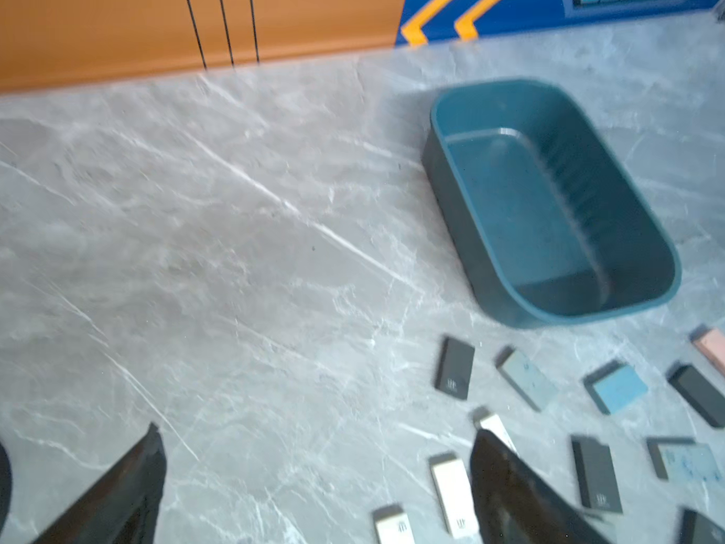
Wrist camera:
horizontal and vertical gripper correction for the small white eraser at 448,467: right by 10 centimeters, down by 18 centimeters
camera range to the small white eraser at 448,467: 27 centimeters
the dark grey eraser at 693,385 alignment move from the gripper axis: right by 33 centimeters, down by 15 centimeters
